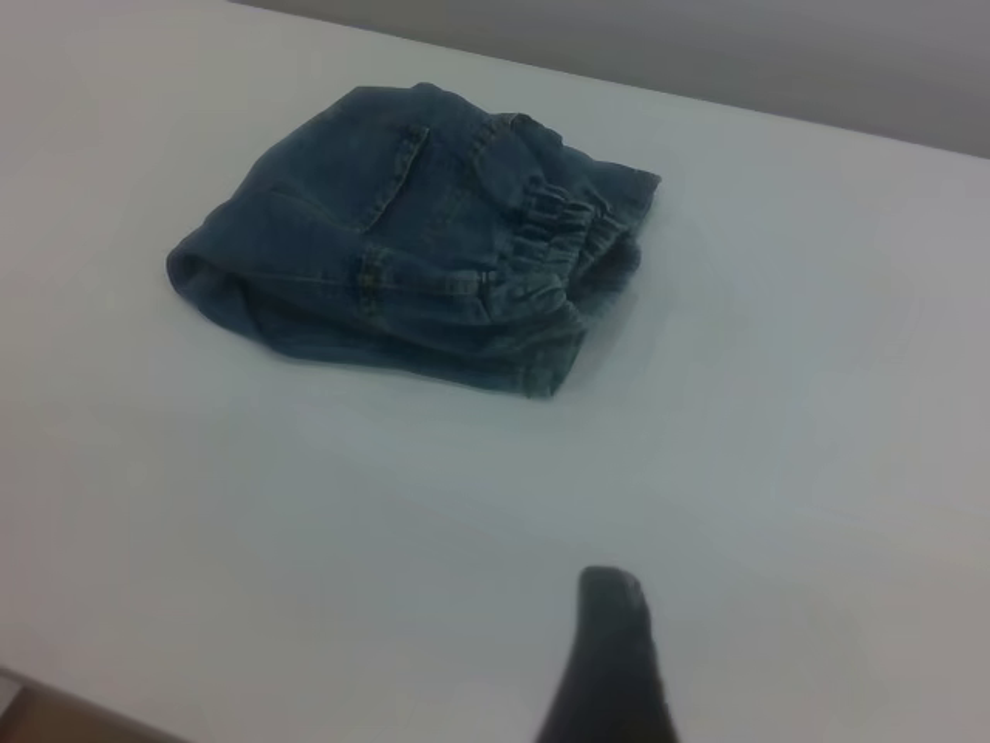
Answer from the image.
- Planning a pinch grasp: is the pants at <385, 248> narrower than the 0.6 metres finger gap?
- Yes.
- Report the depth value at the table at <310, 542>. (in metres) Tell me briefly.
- Close to 0.503 metres.
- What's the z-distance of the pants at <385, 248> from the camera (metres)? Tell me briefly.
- That's 0.561 metres.
